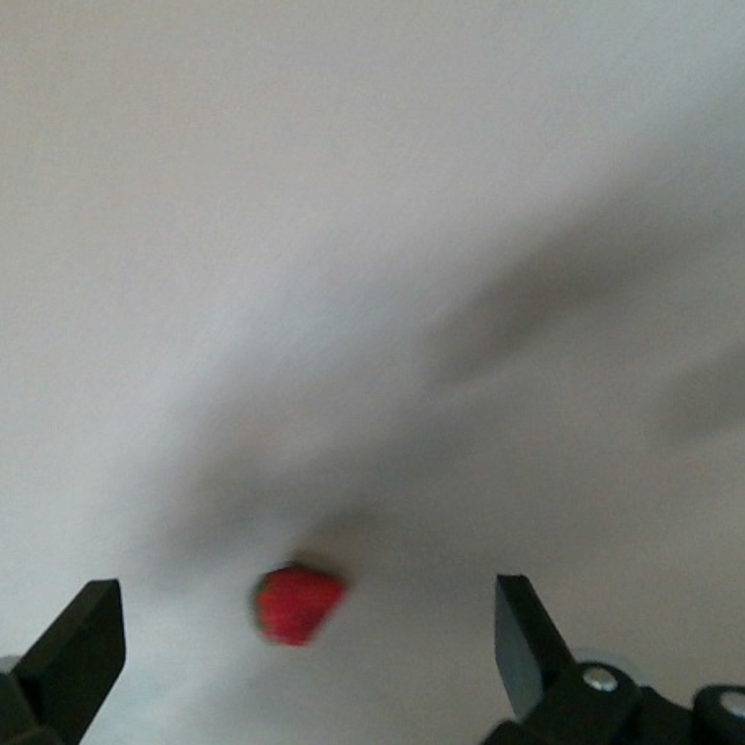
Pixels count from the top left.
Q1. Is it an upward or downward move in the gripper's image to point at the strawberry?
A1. down

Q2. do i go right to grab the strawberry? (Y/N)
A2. N

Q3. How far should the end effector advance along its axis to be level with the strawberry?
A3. 9.6 cm

